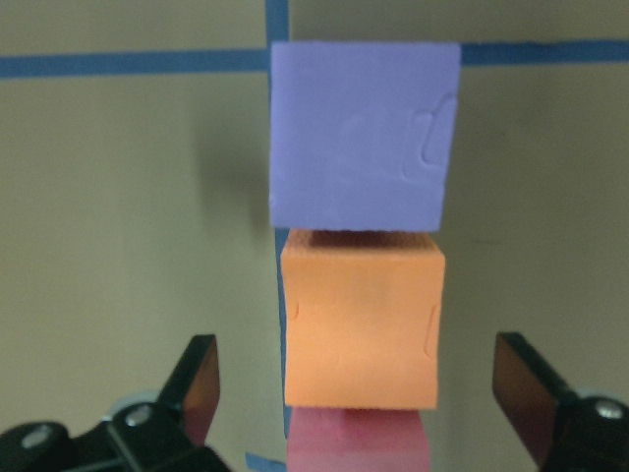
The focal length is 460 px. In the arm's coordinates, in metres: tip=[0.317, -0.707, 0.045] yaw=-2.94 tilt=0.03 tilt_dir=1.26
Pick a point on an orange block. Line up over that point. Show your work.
Orange block: at (364, 290)
Spot straight below the gripper: (355, 337)
Offset right in the image ~ 0.004 m
Offset up in the image ~ 0.018 m
Image right, in the arm's axes = (cos(yaw), sin(yaw)) = (cos(-2.94), sin(-2.94)) = (-0.980, -0.200)
Image up, in the arm's axes = (-sin(yaw), cos(yaw)) = (0.200, -0.980)
Move = offset right * image right + offset up * image up = 0.004 * (-0.980, -0.200) + 0.018 * (0.200, -0.980) = (0.000, -0.018) m
Goal = tip + move = (0.317, -0.707) + (0.000, -0.018) = (0.317, -0.725) m
Distance to move = sqrt(0.000**2 + (-0.018)**2) = 0.018 m
Lined up already (within 0.02 m)? 0.018 < 0.02, so yes
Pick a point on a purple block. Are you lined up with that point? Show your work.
Purple block: at (364, 112)
Spot straight below the gripper: (355, 337)
Offset right in the image ~ 0.004 m
Offset up in the image ~ 0.078 m
Image right, in the arm's axes = (cos(yaw), sin(yaw)) = (cos(-2.94), sin(-2.94)) = (-0.980, -0.200)
Image up, in the arm's axes = (-sin(yaw), cos(yaw)) = (0.200, -0.980)
Move = offset right * image right + offset up * image up = 0.004 * (-0.980, -0.200) + 0.078 * (0.200, -0.980) = (0.012, -0.077) m
Goal = tip + move = (0.317, -0.707) + (0.012, -0.077) = (0.329, -0.784) m
Distance to move = sqrt(0.012**2 + (-0.077)**2) = 0.078 m
Lined up (within 0.02 m)? 0.078 >= 0.02, so no
